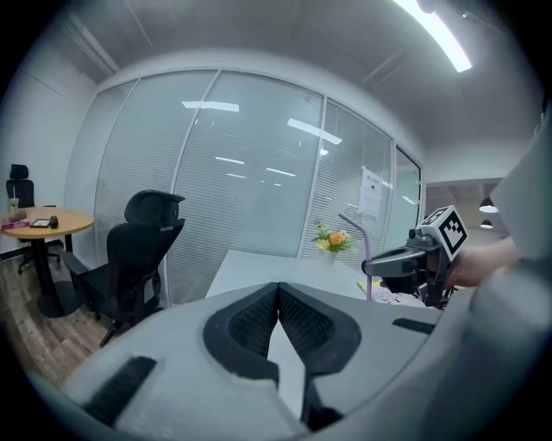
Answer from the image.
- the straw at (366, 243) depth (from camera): 201 mm
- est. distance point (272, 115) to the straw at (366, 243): 1216 mm
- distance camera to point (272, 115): 948 mm
